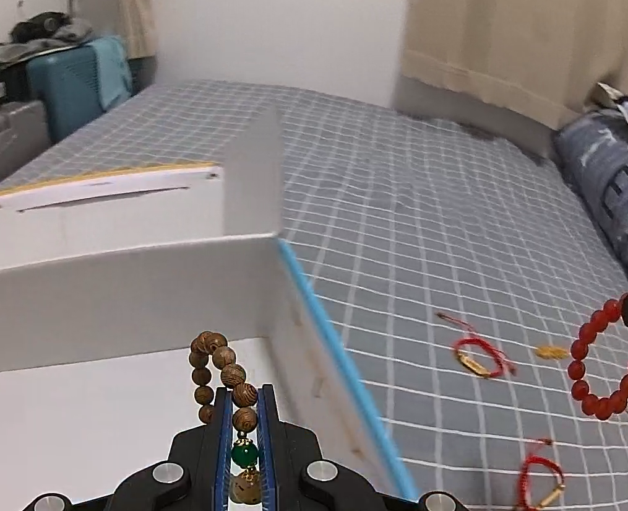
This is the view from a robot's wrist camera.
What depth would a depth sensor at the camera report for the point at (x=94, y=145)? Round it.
Around 0.78 m

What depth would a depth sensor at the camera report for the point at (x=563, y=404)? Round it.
Around 0.36 m

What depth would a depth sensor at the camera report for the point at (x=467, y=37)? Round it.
Around 0.94 m

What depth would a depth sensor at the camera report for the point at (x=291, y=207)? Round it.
Around 0.64 m

